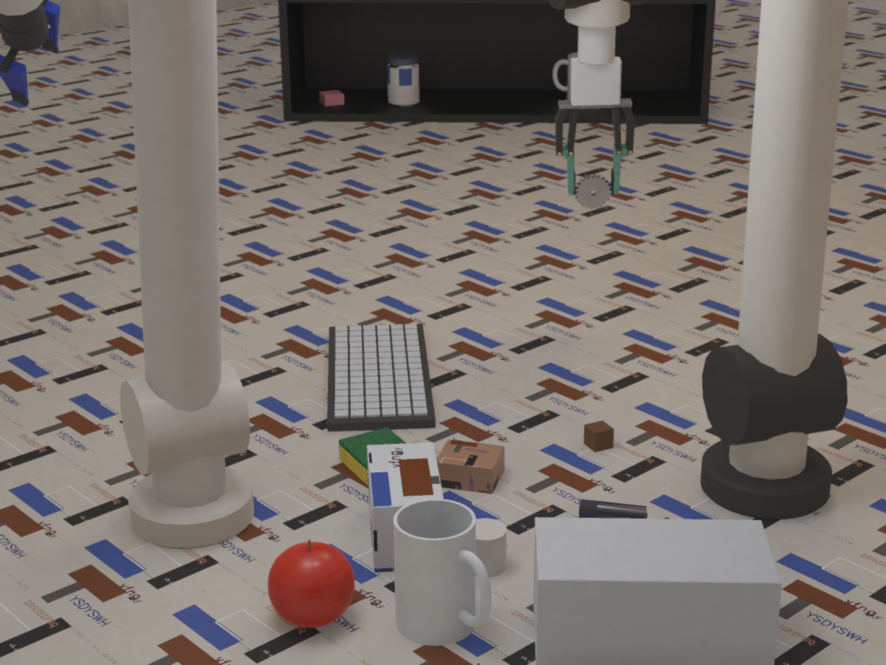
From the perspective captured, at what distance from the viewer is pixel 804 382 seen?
1.53 metres

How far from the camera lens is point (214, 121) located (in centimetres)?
134.8

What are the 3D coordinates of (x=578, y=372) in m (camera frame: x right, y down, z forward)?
(0.177, 0.052, 1.919)

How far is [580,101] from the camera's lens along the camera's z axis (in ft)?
6.29

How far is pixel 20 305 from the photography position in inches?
84.58

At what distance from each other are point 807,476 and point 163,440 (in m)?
0.68

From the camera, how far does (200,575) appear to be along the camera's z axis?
146.8 centimetres

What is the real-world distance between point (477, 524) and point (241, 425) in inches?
10.26

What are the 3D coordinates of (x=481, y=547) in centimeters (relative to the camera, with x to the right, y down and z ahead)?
(3.8, 21.2, 144.9)

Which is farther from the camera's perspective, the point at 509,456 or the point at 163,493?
the point at 509,456

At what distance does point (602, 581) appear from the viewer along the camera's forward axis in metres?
1.28

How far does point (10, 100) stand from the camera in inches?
130.27

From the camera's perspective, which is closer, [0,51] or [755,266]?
[755,266]

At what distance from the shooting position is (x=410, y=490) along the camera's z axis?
4.828ft

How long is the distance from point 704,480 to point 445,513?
1.186ft

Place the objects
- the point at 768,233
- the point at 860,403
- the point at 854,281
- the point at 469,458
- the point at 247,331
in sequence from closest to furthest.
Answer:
the point at 768,233, the point at 469,458, the point at 860,403, the point at 247,331, the point at 854,281

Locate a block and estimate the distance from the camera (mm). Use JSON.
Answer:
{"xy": [599, 436], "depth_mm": 1703}

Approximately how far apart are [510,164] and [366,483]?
1290 mm

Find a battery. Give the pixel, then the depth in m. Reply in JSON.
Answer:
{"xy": [610, 510], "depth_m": 1.550}
